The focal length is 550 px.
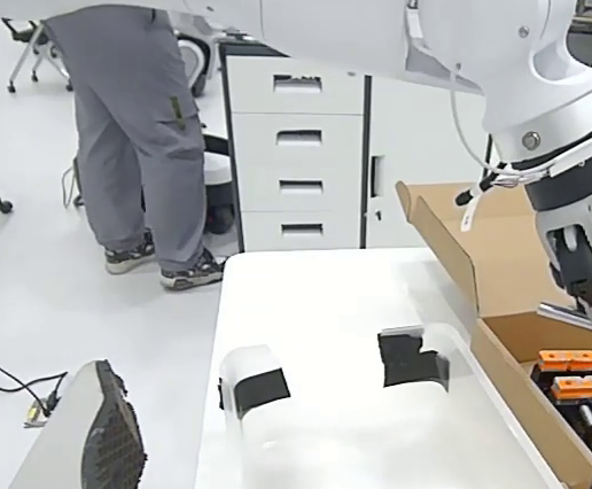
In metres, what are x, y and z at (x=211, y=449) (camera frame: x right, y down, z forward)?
(-0.077, 0.177, 0.484)

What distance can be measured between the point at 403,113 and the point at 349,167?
0.690 feet

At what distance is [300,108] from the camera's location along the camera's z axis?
1.549m

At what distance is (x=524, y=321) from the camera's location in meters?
0.537

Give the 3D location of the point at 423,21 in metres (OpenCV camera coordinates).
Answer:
(0.067, -0.121, 0.309)

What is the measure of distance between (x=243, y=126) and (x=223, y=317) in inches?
38.48

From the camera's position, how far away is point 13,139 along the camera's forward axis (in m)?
3.764

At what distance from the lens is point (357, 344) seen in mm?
606

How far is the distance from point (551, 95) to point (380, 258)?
1.552 ft

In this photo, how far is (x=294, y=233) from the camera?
1.691m

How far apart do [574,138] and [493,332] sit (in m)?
0.258

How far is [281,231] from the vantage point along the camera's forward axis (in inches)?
66.45

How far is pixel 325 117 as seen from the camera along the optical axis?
1.558 metres

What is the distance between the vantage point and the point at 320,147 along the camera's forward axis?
5.219 ft

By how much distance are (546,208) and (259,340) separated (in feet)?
1.207

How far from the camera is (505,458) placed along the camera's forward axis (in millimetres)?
437

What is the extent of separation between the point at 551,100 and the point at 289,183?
132.3 cm

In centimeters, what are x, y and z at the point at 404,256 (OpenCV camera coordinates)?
(14.6, 1.6, 78.4)
